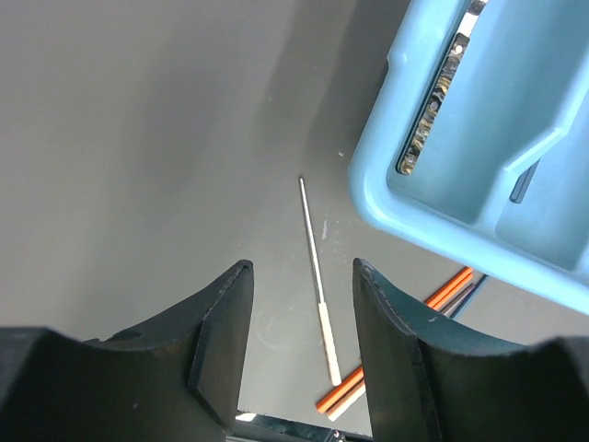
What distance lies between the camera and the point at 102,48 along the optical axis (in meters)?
0.218

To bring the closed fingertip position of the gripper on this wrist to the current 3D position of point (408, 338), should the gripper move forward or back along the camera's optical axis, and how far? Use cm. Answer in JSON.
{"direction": "back", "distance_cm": 7.8}

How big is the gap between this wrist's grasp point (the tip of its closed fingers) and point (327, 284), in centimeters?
15.3

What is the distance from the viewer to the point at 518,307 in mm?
369

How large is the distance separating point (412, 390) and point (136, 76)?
23.8 cm

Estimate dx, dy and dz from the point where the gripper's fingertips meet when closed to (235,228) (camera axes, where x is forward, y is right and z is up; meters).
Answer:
(0.117, -0.048, 0.014)

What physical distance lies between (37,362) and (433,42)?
8.05 inches

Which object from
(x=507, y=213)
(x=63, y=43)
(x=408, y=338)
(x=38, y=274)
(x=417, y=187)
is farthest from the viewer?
(x=507, y=213)

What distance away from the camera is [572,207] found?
0.350m

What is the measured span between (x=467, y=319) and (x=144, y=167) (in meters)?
0.322

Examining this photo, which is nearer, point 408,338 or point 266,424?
point 408,338

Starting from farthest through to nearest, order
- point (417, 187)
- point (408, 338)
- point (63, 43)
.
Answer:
point (417, 187) → point (63, 43) → point (408, 338)

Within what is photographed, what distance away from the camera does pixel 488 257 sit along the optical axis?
22.6cm

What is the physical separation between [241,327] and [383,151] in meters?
0.117

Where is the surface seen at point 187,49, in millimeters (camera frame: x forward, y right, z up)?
(232, -73, 112)

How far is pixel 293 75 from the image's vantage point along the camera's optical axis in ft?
0.834

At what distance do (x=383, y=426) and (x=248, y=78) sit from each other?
0.733 feet

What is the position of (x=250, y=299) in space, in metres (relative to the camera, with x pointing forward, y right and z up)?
(0.149, -0.020, -0.032)

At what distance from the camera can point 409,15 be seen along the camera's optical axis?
0.180 meters

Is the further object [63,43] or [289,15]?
[289,15]

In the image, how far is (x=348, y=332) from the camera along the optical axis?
0.314 metres

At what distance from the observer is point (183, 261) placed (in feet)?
0.853

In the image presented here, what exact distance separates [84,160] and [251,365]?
196 mm

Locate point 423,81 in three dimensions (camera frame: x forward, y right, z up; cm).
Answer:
(18.8, 6.5, 7.4)

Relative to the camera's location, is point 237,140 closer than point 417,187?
Yes

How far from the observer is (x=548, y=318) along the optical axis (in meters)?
0.384

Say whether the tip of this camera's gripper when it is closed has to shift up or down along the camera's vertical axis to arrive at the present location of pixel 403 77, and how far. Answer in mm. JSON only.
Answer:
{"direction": "up", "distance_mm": 92}
